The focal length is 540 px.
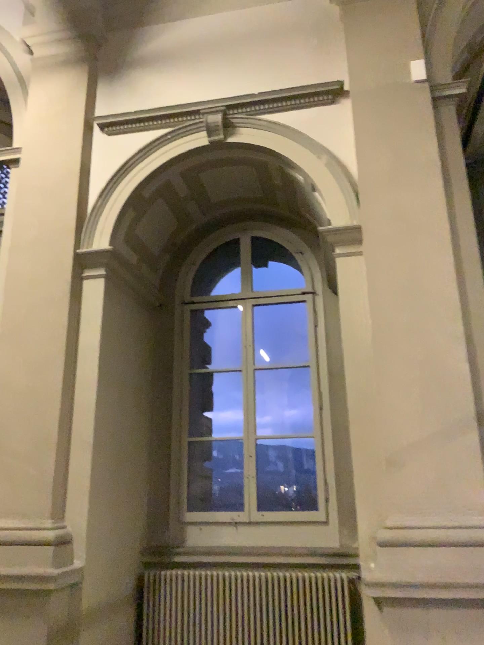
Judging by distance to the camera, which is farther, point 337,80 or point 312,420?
point 312,420

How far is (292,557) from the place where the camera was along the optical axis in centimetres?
413

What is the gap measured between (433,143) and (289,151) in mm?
1012

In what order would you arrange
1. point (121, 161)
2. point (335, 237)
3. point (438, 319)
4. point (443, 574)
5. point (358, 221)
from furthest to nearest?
point (121, 161)
point (335, 237)
point (358, 221)
point (438, 319)
point (443, 574)

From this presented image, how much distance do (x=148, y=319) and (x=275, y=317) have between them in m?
1.13

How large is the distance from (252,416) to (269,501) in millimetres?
714

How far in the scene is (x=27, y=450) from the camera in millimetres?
3631

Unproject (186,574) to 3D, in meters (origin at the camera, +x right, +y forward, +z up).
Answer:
(-0.41, 4.09, -1.97)

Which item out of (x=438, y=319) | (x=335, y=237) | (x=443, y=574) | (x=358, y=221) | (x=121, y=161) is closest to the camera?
(x=443, y=574)

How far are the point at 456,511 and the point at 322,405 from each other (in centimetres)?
169

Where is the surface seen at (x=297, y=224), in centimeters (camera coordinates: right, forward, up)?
(51, 486, 83)

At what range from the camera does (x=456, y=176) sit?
3.67 metres

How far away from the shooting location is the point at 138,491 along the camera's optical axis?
4359 mm

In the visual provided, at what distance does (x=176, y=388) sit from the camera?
189 inches

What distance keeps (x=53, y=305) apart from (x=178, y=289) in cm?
132

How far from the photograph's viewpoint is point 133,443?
4.33 m

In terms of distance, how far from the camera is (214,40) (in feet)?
14.9

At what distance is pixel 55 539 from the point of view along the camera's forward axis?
10.9 feet

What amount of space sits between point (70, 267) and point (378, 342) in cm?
227

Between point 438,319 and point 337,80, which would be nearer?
point 438,319

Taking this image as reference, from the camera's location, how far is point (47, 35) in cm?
470

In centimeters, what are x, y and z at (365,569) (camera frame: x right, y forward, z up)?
(69, 298, -141)

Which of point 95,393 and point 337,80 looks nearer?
point 95,393
